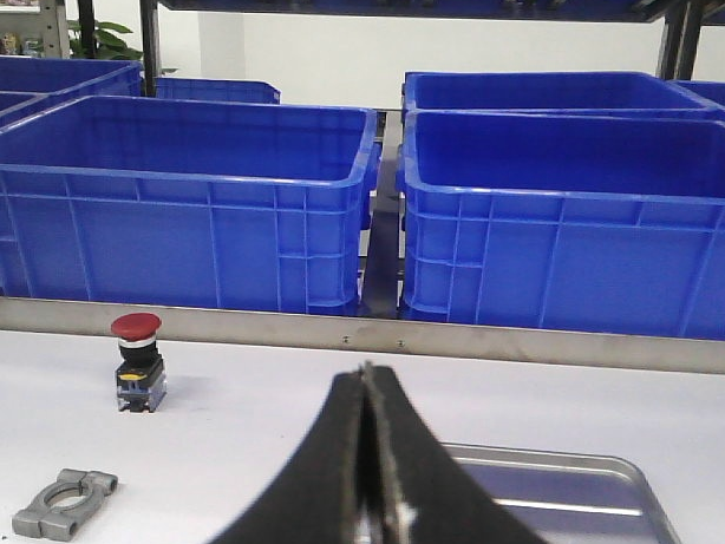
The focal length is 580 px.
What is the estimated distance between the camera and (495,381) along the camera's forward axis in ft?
1.814

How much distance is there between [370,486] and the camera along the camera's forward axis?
95mm

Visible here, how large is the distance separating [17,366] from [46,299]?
0.314ft

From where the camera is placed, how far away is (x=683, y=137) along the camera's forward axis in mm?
782

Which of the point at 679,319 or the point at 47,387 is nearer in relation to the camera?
the point at 47,387

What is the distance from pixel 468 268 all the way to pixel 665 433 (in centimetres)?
21.3

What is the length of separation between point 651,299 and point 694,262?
51mm

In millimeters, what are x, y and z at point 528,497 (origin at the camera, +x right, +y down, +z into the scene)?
(113, 154, 406)

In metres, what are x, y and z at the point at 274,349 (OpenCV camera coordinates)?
(-0.090, 0.080, 0.598)

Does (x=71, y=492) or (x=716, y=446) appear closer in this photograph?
(x=71, y=492)

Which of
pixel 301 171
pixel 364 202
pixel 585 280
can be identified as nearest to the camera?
pixel 585 280

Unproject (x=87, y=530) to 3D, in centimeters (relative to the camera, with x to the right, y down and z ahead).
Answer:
(-17.2, 16.1, 36.9)

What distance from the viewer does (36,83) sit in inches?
44.70

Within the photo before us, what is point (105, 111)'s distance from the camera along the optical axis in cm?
83.1

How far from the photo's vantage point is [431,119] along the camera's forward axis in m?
0.800

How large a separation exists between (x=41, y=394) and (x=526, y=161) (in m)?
0.648

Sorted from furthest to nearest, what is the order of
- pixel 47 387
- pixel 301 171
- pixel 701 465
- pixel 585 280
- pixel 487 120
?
pixel 301 171 → pixel 487 120 → pixel 585 280 → pixel 47 387 → pixel 701 465

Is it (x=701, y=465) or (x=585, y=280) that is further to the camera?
(x=585, y=280)

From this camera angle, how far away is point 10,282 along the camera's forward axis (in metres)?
0.619

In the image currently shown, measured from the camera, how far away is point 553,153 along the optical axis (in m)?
0.807

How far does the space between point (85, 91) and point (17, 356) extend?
518mm

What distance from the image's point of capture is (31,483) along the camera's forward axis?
40.6 centimetres

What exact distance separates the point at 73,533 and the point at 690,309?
1.782ft
